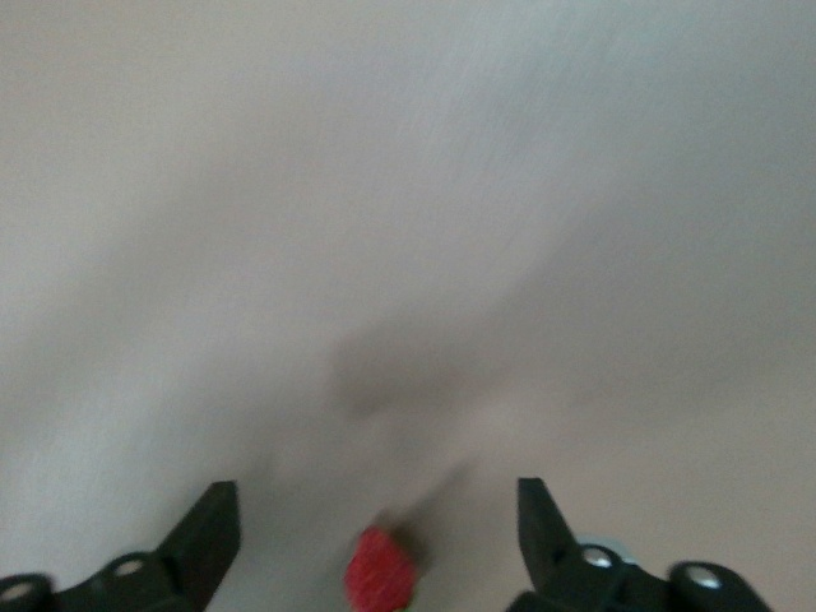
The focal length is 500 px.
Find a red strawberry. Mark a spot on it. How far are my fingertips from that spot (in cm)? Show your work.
Where the fingertips would meet: at (378, 487), depth ≈ 16.4 cm
Red strawberry: at (380, 574), depth ≈ 21.0 cm
Ahead = object depth − fingertip depth = 21.0 − 16.4 = 4.6 cm
Right of the fingertips ≈ -0.2 cm
Down from the fingertips ≈ 5.4 cm
Total distance = √(ahead² + right² + down²) = √(4.6² + (-0.2)² + 5.4²) = 7.1 cm
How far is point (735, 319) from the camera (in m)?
0.20
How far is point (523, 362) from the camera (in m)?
0.21
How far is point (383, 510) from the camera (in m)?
0.22
